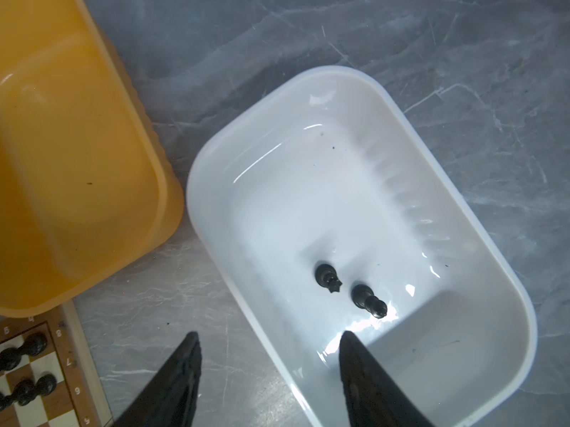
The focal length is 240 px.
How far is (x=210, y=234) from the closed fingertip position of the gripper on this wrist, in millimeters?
97

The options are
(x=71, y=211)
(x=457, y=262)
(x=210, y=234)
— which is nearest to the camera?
(x=210, y=234)

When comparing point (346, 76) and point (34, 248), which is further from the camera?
point (34, 248)

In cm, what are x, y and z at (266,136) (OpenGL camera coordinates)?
(-1.7, 6.4, -21.1)

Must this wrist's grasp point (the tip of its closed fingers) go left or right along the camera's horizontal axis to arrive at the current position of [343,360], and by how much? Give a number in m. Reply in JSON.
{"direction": "right", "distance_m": 0.028}

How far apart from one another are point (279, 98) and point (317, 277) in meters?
0.146

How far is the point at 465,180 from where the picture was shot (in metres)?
0.237

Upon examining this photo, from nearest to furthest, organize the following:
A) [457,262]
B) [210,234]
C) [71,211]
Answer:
[210,234] → [457,262] → [71,211]

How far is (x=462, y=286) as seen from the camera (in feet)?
0.702

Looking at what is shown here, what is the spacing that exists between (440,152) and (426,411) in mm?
201

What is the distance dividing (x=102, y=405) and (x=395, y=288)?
0.290m

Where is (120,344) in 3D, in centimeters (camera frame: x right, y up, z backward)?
(-15.9, -11.8, -22.4)

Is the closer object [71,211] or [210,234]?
[210,234]

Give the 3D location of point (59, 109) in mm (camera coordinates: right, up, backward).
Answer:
(-231, 100, -230)

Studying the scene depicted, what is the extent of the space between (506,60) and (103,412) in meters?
0.494

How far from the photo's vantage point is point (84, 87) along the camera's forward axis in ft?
0.759

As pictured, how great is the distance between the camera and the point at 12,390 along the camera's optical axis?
205mm

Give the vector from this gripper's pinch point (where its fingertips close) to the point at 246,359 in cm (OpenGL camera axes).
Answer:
(-3.0, -7.9, -13.0)

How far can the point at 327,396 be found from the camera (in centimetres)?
19.9

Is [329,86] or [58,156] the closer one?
[329,86]

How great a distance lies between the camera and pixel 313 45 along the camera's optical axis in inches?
9.50

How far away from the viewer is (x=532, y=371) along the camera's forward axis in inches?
9.09

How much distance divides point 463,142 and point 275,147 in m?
0.180

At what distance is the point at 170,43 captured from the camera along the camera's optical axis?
0.784 ft

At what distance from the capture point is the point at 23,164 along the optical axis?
0.740 feet

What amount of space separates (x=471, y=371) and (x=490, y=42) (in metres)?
0.279

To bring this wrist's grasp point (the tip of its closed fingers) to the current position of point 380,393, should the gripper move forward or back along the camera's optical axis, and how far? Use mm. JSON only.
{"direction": "back", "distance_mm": 28}
